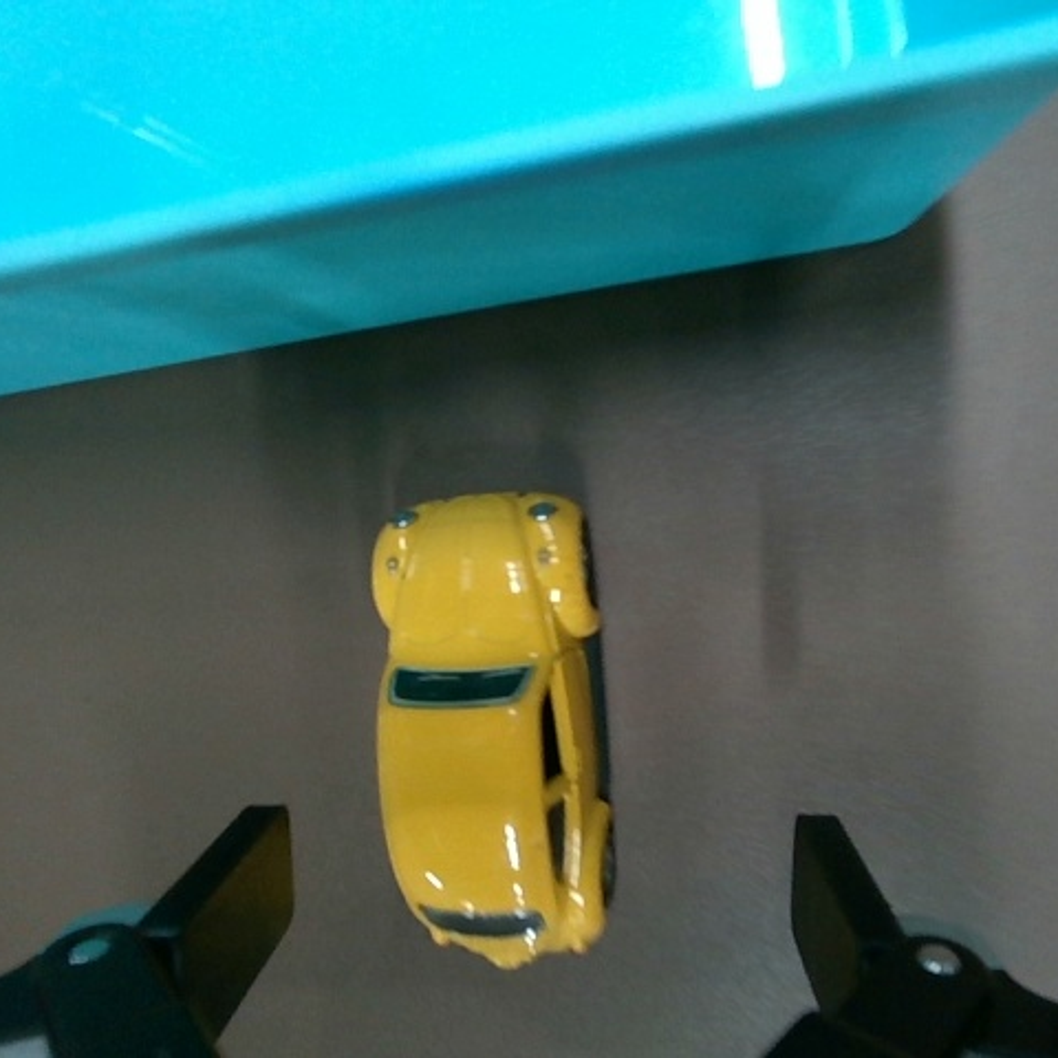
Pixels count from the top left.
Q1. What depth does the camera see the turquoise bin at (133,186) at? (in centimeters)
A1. 20.9 cm.

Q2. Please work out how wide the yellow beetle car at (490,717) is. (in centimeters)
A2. 5.0 cm.

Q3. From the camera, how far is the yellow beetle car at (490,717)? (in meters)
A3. 0.169 m.

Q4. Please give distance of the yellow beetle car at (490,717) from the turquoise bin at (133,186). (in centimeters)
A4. 15.9 cm.

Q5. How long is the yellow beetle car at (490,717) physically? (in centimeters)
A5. 10.2 cm.

